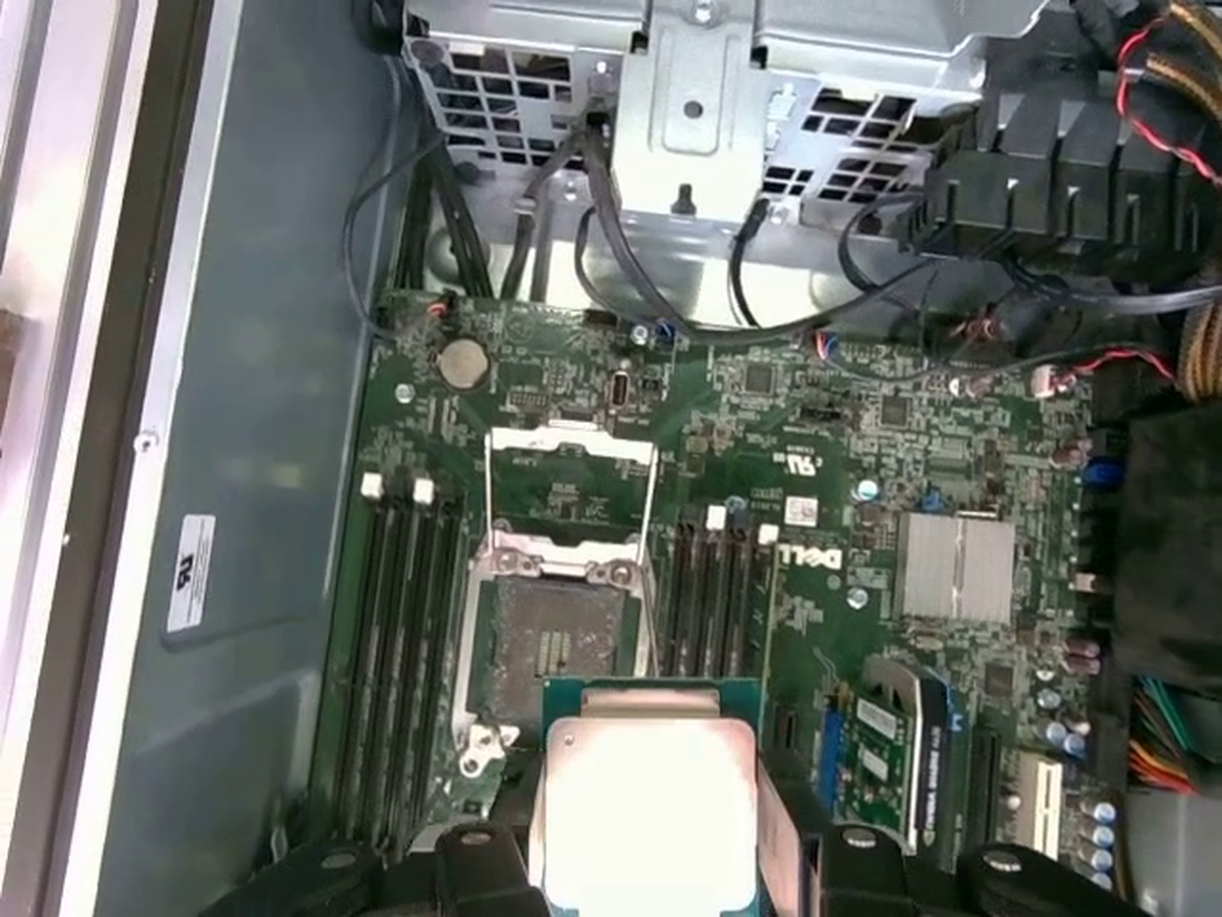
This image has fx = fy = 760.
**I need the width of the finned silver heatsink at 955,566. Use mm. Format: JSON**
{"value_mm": 46}

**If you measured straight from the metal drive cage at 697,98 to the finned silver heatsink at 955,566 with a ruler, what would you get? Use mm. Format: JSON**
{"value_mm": 200}

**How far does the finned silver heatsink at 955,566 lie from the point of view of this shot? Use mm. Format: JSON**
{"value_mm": 300}

